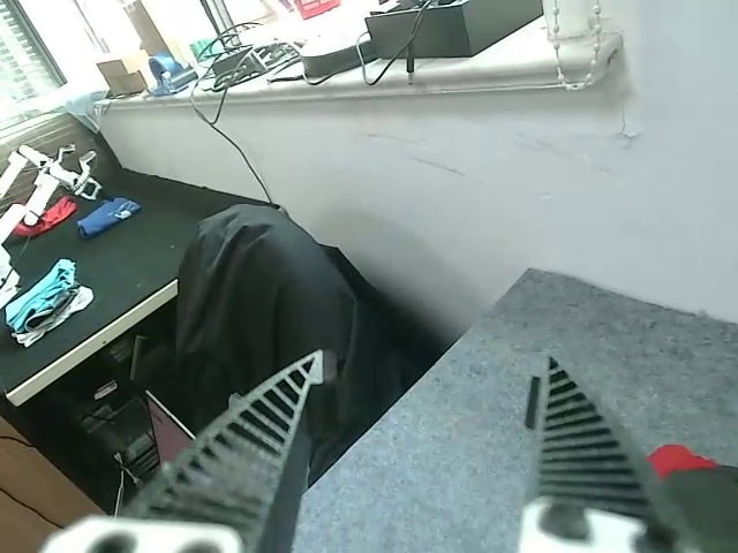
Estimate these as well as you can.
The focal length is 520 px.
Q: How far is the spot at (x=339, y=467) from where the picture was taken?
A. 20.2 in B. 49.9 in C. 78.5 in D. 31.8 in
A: A. 20.2 in
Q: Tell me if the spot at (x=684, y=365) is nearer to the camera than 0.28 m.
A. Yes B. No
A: B. No
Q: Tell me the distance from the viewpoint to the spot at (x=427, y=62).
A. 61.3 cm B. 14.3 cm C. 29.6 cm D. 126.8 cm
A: A. 61.3 cm
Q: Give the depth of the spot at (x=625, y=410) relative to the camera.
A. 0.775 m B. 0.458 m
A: B. 0.458 m
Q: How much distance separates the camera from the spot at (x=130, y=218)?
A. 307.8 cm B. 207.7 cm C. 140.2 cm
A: C. 140.2 cm
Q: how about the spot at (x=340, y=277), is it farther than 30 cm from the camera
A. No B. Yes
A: B. Yes
